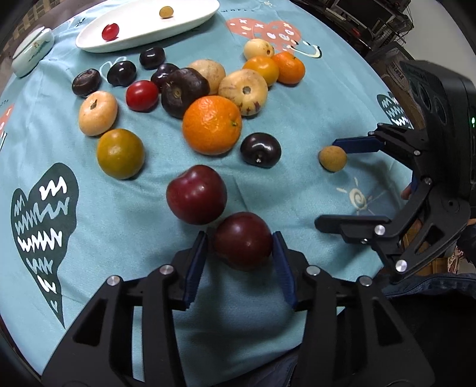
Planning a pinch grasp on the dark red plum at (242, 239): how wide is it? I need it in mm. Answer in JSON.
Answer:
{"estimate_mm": 38}
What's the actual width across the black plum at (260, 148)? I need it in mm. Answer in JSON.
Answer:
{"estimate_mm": 33}
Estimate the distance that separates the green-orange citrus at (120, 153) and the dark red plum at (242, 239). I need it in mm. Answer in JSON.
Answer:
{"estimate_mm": 102}
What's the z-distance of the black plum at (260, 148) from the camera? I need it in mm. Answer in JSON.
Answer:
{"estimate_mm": 137}
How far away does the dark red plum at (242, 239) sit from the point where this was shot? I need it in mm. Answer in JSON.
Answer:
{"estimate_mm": 105}
